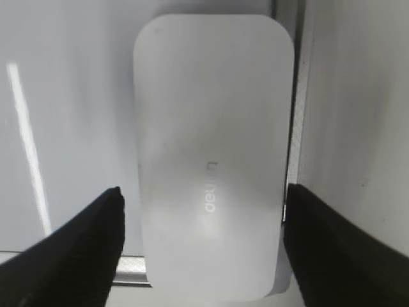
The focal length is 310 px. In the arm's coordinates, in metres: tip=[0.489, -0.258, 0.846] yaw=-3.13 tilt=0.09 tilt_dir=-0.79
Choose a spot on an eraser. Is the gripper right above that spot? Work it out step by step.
Eraser: at (214, 154)
Where the gripper would land: (203, 193)
Gap right in the image ≈ 0.004 m
Gap up in the image ≈ 0.017 m
Image right, in the arm's axes = (cos(yaw), sin(yaw)) = (cos(-3.13), sin(-3.13)) = (-1.000, -0.012)
Image up, in the arm's axes = (-sin(yaw), cos(yaw)) = (0.012, -1.000)
Move = gap right × image right + gap up × image up = 0.004 × (-1.000, -0.012) + 0.017 × (0.012, -1.000) = (-0.004, -0.017) m
Goal = tip + move = (0.489, -0.258) + (-0.004, -0.017) = (0.485, -0.275) m
Length of the move = √((-0.004)² + (-0.017)²) = 0.017 m
Lined up (within 0.02 m)? 0.017 < 0.02, so yes
